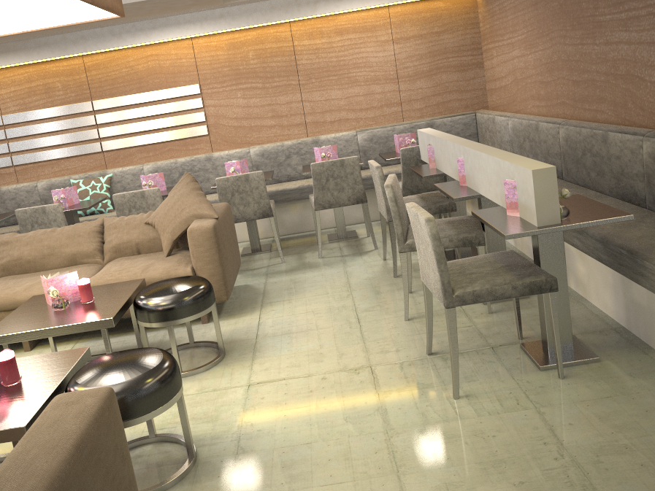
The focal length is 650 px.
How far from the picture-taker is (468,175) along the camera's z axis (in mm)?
3570

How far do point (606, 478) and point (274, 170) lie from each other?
4.64 metres

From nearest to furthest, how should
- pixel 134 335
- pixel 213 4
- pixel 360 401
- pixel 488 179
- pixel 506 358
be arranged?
pixel 360 401
pixel 506 358
pixel 488 179
pixel 134 335
pixel 213 4

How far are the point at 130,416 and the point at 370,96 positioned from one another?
468 cm

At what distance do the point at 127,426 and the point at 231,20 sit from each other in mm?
4548

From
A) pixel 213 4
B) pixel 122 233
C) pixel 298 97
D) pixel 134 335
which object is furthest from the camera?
pixel 298 97

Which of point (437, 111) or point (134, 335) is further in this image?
point (437, 111)

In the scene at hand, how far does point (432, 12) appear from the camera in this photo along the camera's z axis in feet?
20.2

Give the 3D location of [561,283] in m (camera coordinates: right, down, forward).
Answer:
(1.01, 0.16, 2.83)

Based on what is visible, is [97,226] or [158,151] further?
[158,151]

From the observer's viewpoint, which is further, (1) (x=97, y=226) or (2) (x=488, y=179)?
(1) (x=97, y=226)

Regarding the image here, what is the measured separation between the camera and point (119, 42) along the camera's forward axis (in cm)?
591

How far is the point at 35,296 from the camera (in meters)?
3.69

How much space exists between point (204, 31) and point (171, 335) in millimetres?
3648

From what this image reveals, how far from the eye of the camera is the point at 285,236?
6092 millimetres

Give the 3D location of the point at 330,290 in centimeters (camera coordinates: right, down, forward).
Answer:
(2, 29, 432)

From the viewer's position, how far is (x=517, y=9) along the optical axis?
5.12 meters

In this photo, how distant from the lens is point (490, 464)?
2.25m

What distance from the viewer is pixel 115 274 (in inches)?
156

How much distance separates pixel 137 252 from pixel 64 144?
2.58 m

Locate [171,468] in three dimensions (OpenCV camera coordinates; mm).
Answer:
(-595, 851, 2511)

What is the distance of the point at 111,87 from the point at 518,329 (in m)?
4.71

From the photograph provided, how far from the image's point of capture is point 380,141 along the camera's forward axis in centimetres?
625
